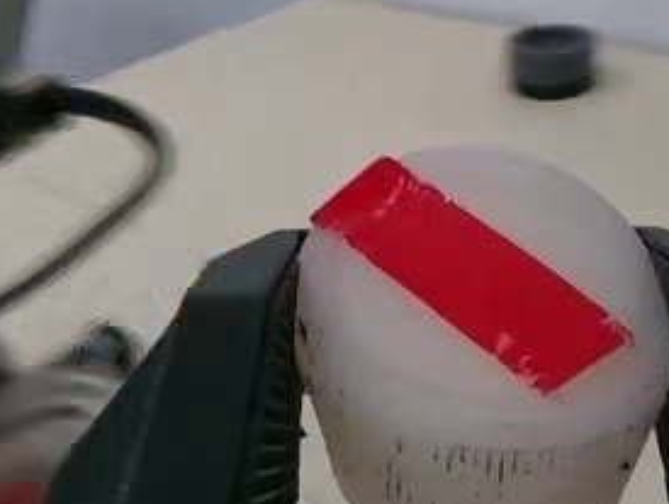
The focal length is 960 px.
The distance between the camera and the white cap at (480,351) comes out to 81 mm.
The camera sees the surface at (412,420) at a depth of 81 mm.
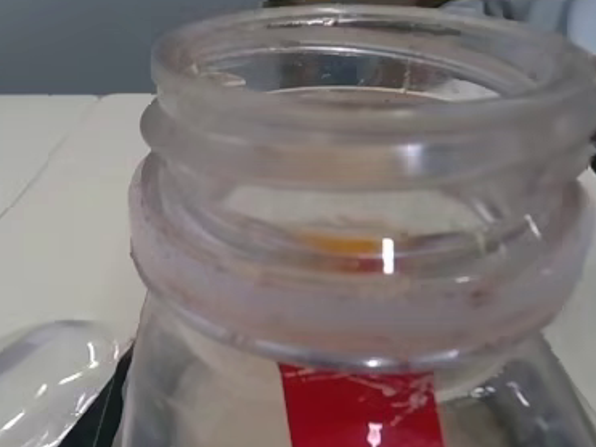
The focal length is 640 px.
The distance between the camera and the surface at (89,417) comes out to 70 mm.
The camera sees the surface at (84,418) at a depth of 70 mm.
